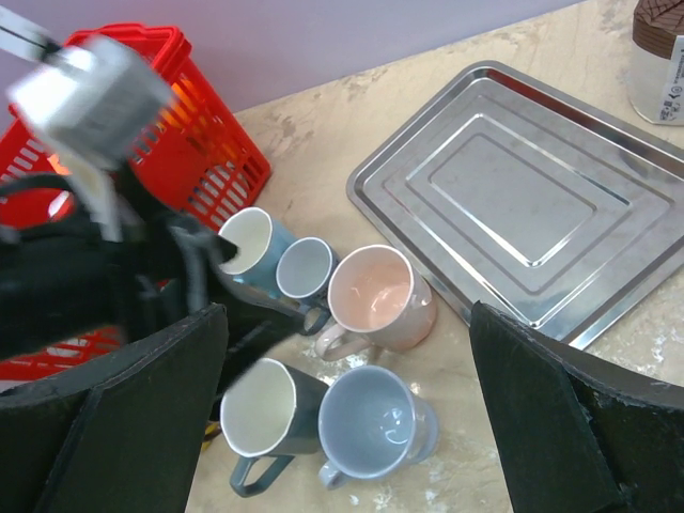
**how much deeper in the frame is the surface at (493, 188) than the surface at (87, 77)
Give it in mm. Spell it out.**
three hundred twenty-three millimetres

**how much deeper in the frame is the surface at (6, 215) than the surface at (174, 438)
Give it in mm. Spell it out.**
five hundred nineteen millimetres

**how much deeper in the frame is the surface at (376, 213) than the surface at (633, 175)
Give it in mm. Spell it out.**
one hundred twenty-one millimetres

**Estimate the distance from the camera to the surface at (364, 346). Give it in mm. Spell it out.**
four hundred sixty-two millimetres

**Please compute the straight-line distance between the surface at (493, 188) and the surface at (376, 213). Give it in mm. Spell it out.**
one hundred forty-two millimetres

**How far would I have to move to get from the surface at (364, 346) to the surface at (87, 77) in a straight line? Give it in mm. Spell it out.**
three hundred sixty-seven millimetres

